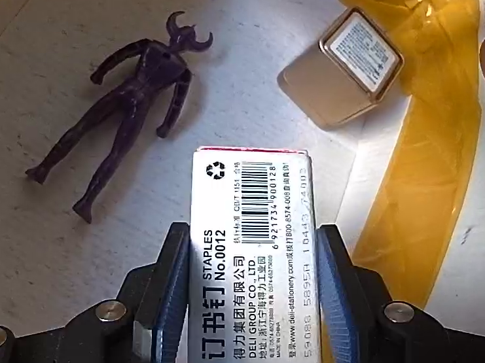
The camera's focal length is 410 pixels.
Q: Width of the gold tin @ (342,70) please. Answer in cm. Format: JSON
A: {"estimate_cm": 5}
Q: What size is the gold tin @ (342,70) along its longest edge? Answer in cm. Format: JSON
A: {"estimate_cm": 7}
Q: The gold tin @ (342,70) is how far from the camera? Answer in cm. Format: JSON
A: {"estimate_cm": 20}
